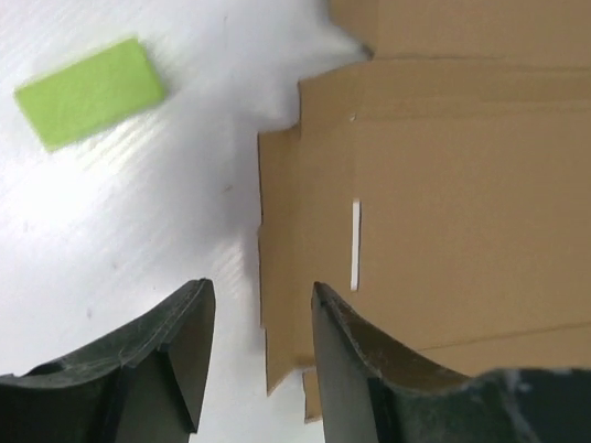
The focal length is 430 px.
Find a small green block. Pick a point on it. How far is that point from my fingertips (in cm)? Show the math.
Where the fingertips would meet: at (261, 288), depth ≈ 15.0 cm
Small green block: at (73, 104), depth ≈ 16.0 cm
Forward = object depth - fingertip depth = 16.0 - 15.0 = 1.0 cm
Right of the fingertips ≈ -7.1 cm
Down from the fingertips ≈ -6.7 cm
Total distance = sqrt(forward^2 + right^2 + down^2) = sqrt(1.0^2 + (-7.1)^2 + (-6.7)^2) = 9.8 cm
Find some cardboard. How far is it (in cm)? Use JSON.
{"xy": [474, 138], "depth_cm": 22.1}
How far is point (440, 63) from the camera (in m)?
0.21
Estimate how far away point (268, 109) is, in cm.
19.8
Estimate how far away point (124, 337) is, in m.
0.09
